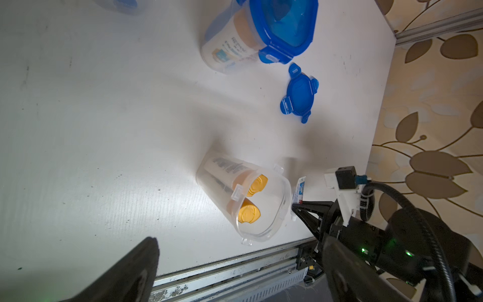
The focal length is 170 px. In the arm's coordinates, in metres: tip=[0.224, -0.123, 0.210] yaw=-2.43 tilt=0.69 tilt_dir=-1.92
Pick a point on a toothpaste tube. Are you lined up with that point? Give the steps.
Toothpaste tube: at (300, 189)
Going straight down, the gripper lands at: (164, 169)
Offset right in the picture ≈ 0.308 m
Offset up in the picture ≈ -0.093 m
Picture right, in the arm's axes = (cos(yaw), sin(yaw)) = (cos(-2.43), sin(-2.43)) = (-0.757, -0.653)
Picture up, in the arm's axes = (-sin(yaw), cos(yaw)) = (0.653, -0.757)
Move = offset right · picture right + offset up · picture up = 0.308 · (-0.757, -0.653) + (-0.093) · (0.653, -0.757) = (-0.294, -0.131) m
Target = tip + move = (0.224, -0.123) + (-0.294, -0.131) = (-0.070, -0.254) m
Length of the move = √((-0.294)² + (-0.131)²) = 0.322 m
Lined up (within 0.02 m)? 0.322 ≥ 0.02, so no
